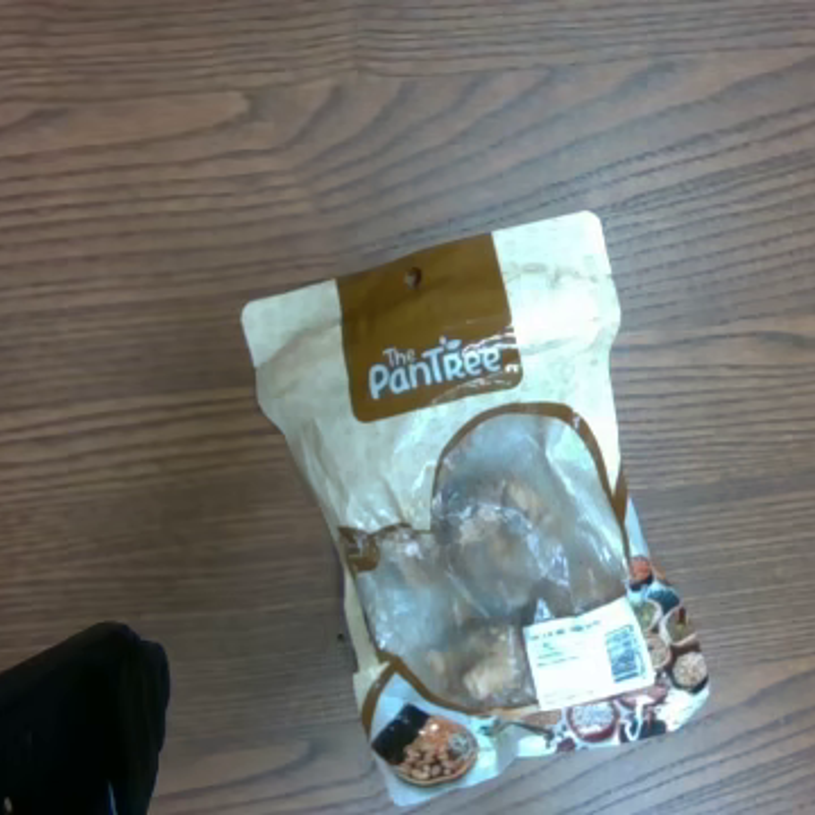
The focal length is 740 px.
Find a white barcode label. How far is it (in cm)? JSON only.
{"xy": [589, 666], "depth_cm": 30.2}
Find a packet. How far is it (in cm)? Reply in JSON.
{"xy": [435, 388], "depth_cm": 29.1}
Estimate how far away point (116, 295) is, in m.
0.308
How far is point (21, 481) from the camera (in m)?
0.310
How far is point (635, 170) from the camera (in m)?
0.328
